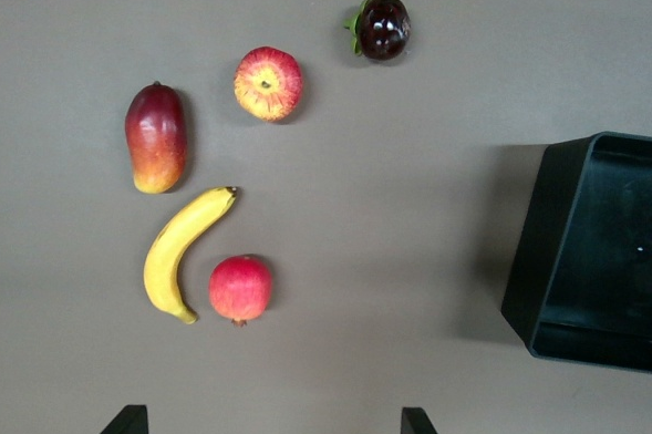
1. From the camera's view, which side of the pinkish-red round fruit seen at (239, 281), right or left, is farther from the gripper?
Left
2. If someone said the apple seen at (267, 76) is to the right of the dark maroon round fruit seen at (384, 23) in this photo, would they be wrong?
Yes
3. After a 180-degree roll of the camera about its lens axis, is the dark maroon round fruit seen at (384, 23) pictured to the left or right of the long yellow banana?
Left
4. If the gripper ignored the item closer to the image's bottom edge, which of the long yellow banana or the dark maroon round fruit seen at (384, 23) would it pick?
The dark maroon round fruit
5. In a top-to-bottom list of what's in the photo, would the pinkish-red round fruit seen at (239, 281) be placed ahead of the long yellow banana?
No
